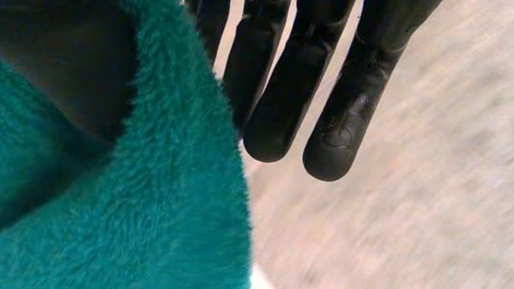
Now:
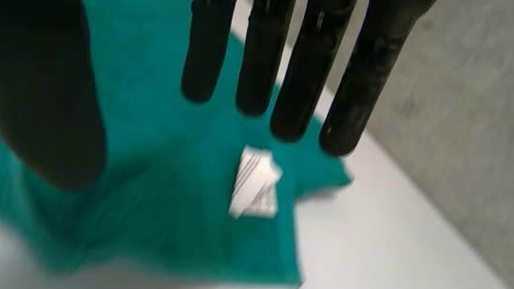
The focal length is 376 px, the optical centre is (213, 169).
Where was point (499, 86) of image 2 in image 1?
[377, 281]
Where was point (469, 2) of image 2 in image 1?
[347, 204]
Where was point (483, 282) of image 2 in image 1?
out of view
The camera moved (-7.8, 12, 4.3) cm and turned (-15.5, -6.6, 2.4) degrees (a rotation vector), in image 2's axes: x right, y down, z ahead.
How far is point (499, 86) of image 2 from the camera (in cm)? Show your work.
Same point in image 1: (377, 281)
Lens distortion: small
Without the rotation = (377, 281) rotated by (15.5, 6.6, -2.4) degrees = (426, 172)
Shift in y = 172 - 86 = 86 px
Pixels from centre = 172 - 169 = 3 px
Depth = (focal length * move down - pixels from centre * move ahead) / shift = (376 * 12 - 3 * 4.3) / 86 = (4512 - 12.9) / 86 = 4499.1 / 86 = 52.3 cm
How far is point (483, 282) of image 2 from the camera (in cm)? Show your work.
Same point in image 1: out of view, so can't triangulate
Depth by eye ≈ 51.9 cm
